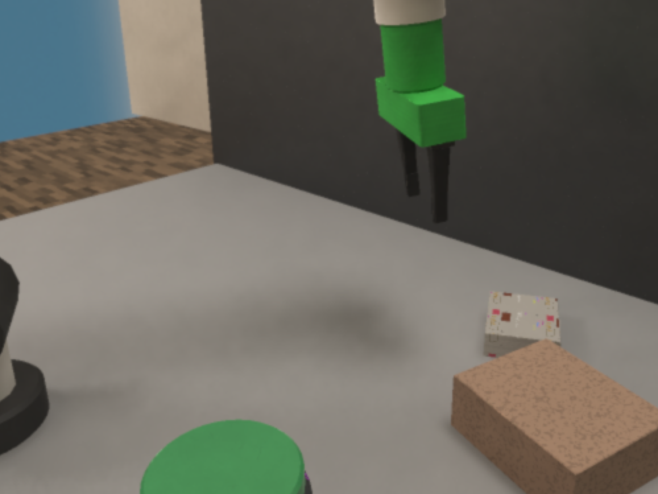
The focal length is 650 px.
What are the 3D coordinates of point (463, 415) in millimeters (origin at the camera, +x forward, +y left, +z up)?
(549, -113, -139)

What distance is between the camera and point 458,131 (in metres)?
0.540

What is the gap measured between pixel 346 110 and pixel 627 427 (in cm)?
65.3

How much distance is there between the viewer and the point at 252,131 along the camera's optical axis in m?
1.183

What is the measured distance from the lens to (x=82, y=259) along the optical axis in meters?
0.897

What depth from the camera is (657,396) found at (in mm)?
595

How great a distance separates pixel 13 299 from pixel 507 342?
452 millimetres

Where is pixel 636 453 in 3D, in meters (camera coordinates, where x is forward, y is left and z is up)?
(0.477, -0.225, -0.150)

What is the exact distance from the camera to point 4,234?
0.983 m

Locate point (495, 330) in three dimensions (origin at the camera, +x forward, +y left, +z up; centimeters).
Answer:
(65.3, -16.7, -8.3)

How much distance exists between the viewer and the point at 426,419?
57.9cm

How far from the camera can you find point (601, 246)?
2.531 feet

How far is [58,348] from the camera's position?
2.300ft

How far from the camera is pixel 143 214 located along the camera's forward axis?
104.5 cm
